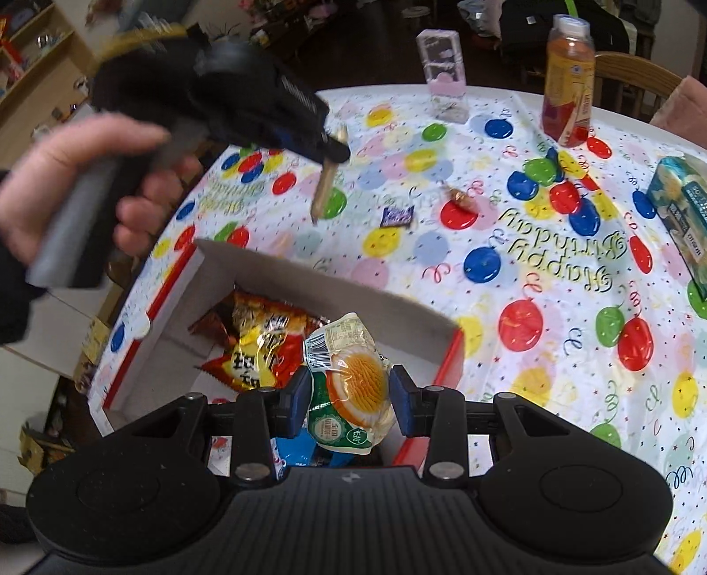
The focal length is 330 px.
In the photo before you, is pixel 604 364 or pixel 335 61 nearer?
pixel 604 364

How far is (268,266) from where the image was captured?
0.285 meters

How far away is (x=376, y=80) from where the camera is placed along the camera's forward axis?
1881 millimetres

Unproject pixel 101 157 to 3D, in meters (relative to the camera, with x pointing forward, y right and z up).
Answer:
(0.116, -0.120, 0.066)

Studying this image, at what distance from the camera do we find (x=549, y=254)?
301 millimetres

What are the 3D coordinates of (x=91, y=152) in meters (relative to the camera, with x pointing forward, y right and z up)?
(0.109, -0.122, 0.067)

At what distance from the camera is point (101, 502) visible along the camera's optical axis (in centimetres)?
3.7

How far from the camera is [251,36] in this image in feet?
7.210

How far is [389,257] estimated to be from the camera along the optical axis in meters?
0.361

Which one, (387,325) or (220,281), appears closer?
(387,325)

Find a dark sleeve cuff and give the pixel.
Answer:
(11, 283)

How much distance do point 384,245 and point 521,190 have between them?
18.2cm

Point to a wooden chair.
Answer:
[636, 78]

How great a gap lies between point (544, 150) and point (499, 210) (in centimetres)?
12.8

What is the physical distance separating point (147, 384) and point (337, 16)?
13.597 ft

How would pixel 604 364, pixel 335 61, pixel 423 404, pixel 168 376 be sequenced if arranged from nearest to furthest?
1. pixel 423 404
2. pixel 604 364
3. pixel 168 376
4. pixel 335 61

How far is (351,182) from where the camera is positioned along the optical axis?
433mm

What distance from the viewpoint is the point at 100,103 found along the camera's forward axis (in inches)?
4.32

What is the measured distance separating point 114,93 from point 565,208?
42.1 cm
